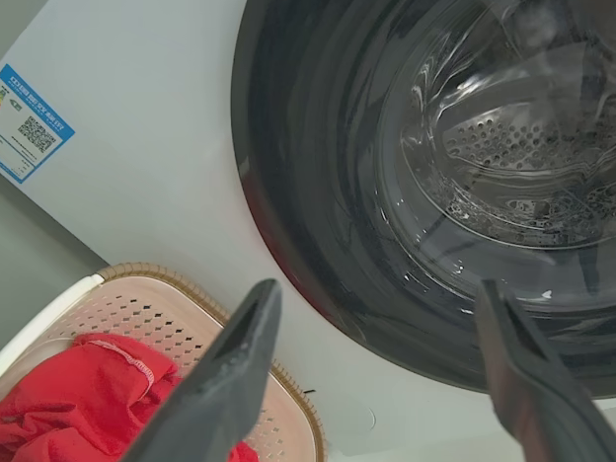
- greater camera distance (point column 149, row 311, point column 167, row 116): Point column 149, row 311
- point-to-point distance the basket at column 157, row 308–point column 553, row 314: 37 cm
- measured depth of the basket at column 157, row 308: 46 cm
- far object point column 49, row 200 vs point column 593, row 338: Point column 49, row 200
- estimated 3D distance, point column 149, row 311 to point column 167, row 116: 18 cm
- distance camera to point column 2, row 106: 44 cm
